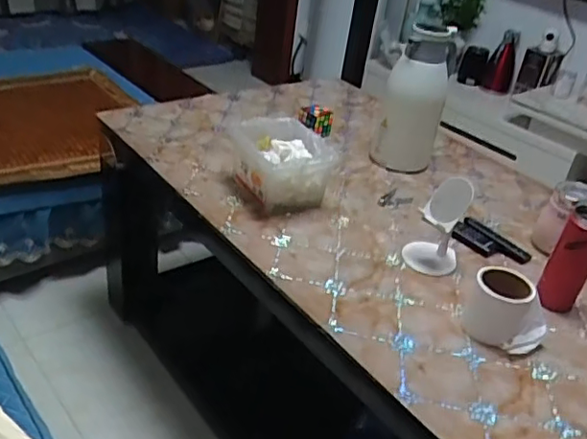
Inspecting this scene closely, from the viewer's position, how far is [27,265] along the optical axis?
1658mm

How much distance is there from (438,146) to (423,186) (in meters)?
0.257

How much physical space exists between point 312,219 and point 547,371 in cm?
50.7

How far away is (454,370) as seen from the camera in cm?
89.4

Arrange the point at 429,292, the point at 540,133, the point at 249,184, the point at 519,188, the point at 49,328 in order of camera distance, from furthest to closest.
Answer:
the point at 540,133 > the point at 49,328 > the point at 519,188 > the point at 249,184 > the point at 429,292

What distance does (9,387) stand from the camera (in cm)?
100.0

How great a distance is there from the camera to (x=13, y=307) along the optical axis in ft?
5.515

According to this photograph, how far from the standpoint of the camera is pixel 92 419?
1.465m

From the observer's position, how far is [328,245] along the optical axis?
112.3cm

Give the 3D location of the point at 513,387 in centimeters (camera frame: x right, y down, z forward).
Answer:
(32.3, 24.7, 87.3)

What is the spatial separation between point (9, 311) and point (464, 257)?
1268mm

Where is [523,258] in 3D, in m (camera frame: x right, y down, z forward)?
(0.444, 0.076, 1.161)

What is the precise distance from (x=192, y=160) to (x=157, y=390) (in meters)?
0.611

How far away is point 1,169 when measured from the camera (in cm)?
151.4

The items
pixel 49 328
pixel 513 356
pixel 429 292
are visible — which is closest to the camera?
pixel 513 356

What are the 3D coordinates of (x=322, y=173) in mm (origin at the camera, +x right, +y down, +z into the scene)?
(56, -88, 1158)

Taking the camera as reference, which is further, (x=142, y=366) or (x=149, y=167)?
(x=142, y=366)

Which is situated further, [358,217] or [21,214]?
[21,214]

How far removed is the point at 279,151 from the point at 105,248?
0.874 meters

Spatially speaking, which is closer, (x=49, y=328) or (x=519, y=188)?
(x=519, y=188)

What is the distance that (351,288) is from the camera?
1.011 meters

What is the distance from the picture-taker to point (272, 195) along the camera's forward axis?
1.217 m

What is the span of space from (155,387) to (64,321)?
0.400 meters
